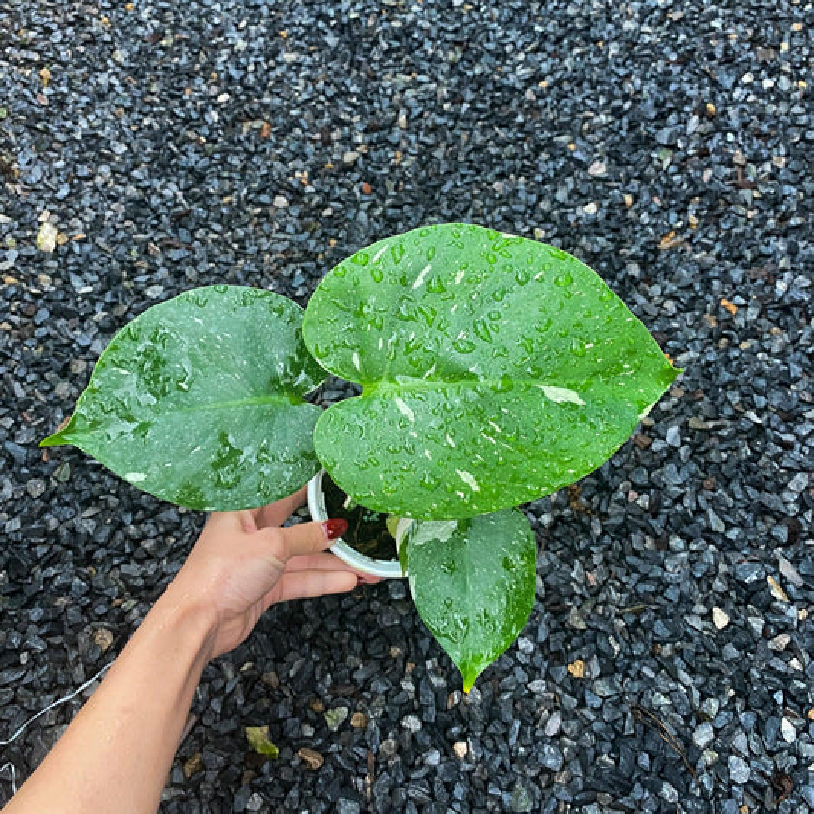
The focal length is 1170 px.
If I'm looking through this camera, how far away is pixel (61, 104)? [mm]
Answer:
approx. 1309 millimetres
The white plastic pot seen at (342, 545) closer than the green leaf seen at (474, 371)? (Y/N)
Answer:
N
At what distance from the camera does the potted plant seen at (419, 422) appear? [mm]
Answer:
approx. 734 millimetres
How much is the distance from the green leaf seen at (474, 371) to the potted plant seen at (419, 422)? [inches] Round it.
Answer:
approx. 2 inches
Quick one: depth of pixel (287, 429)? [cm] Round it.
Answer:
approx. 78 centimetres
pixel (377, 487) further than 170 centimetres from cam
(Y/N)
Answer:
N
